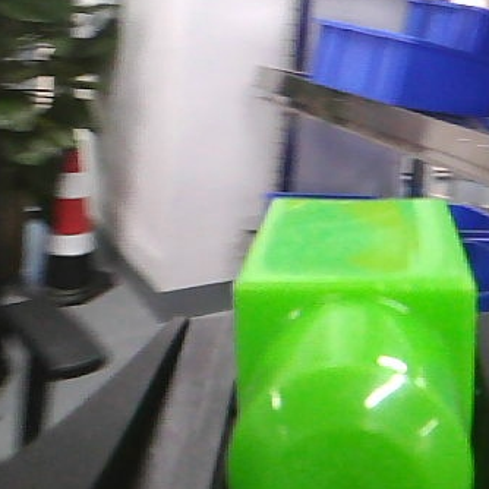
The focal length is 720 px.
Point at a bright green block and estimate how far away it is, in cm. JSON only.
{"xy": [353, 280], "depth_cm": 8.5}
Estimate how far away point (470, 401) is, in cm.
8.4
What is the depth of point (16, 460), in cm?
7.6
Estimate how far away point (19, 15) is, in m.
2.235
